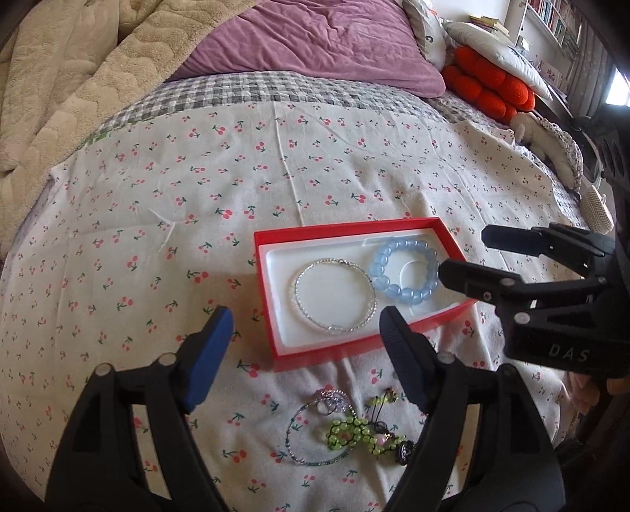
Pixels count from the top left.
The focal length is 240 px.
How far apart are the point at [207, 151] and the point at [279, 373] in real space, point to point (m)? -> My estimate is 0.276m.
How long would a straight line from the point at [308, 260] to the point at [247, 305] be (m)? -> The distance is about 0.064m.
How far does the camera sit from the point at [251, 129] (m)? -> The depth is 0.304m.
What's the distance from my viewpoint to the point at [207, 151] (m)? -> Its depth is about 0.285m.
